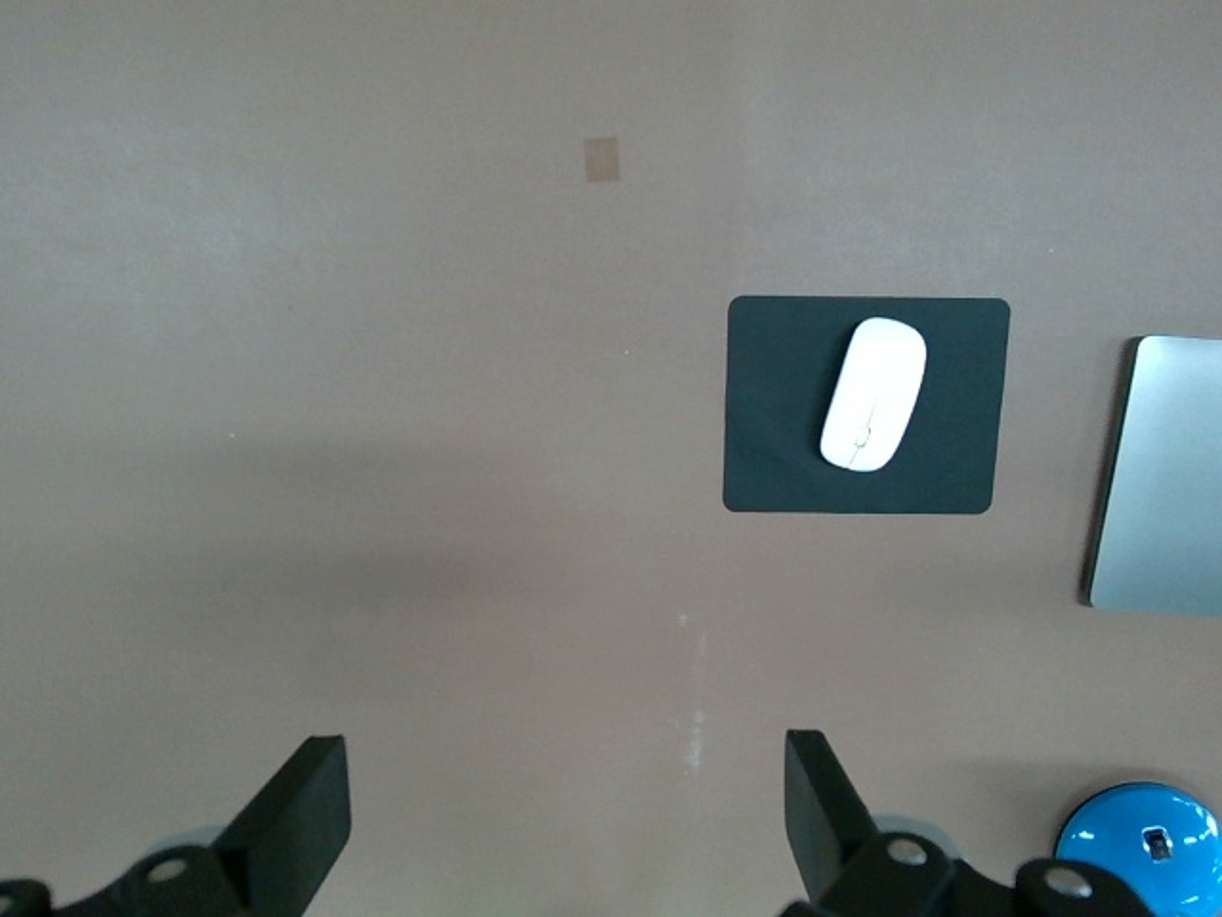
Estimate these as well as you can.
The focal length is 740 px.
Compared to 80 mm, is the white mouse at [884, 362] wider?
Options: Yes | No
No

